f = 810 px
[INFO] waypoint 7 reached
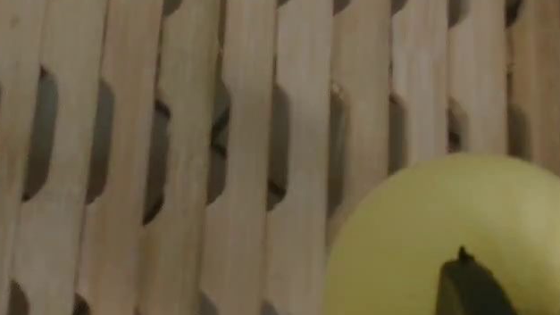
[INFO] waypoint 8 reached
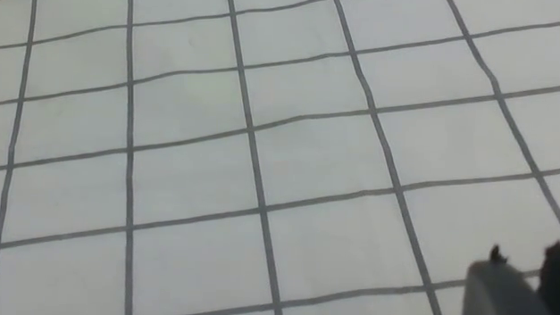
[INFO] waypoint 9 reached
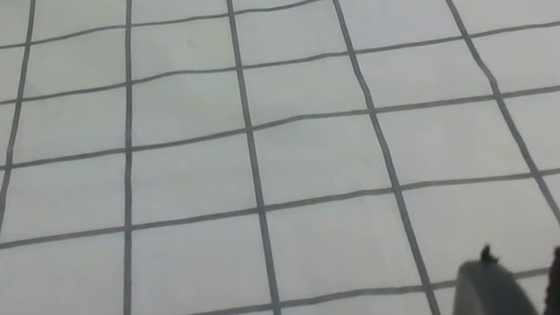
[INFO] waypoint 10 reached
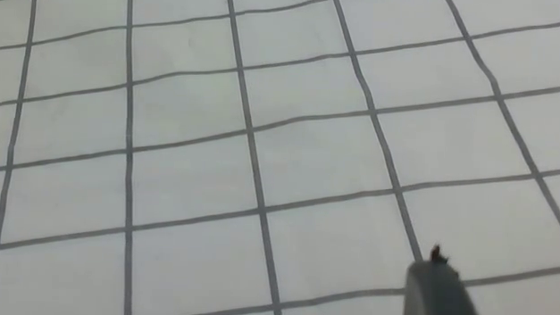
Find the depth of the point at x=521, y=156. 29.4 centimeters.
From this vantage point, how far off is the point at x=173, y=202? 29.0 centimeters.
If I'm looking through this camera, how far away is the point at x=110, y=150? 31.1 centimeters.
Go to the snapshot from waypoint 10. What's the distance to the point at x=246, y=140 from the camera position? 30.9 centimeters.
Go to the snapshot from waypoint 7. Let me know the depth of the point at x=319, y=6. 22.4 centimeters.
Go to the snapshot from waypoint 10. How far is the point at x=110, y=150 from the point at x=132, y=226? 4.1 centimeters.
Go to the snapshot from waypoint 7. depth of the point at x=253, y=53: 21.8 centimeters.
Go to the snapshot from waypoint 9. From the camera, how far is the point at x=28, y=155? 31.1 centimeters.
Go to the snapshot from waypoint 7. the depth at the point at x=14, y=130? 20.7 centimeters.
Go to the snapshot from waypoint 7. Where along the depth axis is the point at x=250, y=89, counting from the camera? 21.6 centimeters.
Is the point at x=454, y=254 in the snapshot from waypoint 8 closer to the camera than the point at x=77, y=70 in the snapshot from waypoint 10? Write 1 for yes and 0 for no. 1
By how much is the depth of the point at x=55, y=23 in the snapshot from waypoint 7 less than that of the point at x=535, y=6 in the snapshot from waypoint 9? 13.6 centimeters.
